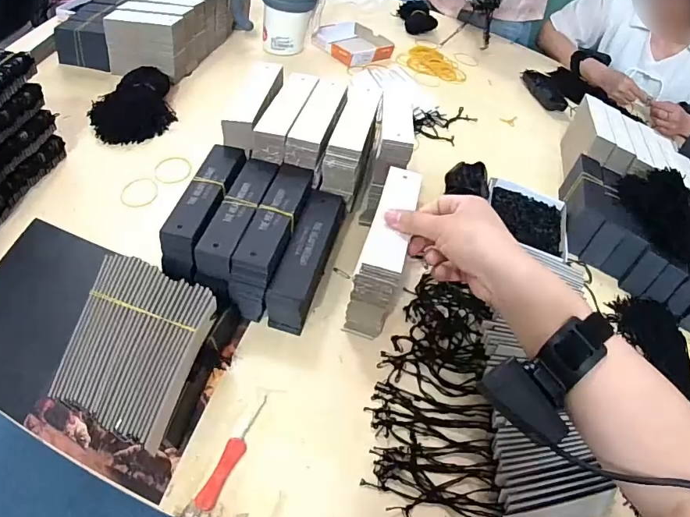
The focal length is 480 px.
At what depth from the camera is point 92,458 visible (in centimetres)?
32.9

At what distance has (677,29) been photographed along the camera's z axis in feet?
2.642

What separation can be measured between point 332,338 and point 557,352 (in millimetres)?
210

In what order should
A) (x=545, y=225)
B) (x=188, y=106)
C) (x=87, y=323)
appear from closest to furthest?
(x=87, y=323)
(x=545, y=225)
(x=188, y=106)

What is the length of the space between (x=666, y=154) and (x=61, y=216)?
0.819 meters

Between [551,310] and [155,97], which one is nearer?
[551,310]

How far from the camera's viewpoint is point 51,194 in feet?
1.619

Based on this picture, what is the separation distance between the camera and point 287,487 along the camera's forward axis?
341 mm

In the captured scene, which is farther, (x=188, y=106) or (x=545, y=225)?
(x=188, y=106)

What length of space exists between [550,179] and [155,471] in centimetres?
62.1

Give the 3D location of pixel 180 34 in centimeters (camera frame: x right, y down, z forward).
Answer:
(-23.9, -33.0, 61.5)

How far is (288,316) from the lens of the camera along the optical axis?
414 millimetres

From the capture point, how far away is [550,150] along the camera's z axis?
714mm

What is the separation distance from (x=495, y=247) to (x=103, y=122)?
51.5 centimetres

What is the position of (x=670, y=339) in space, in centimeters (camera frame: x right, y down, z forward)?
(40.7, 9.0, 49.6)

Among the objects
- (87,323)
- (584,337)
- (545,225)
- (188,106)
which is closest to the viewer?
(584,337)

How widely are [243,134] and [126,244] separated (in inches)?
6.45

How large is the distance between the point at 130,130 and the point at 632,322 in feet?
2.236

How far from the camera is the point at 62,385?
0.298 meters

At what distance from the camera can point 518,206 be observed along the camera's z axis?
56.2cm

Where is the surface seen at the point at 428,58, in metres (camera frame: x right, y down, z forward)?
(0.145, -0.373, 0.821)

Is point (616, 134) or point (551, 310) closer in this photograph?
point (551, 310)

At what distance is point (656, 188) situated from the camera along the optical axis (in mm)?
522
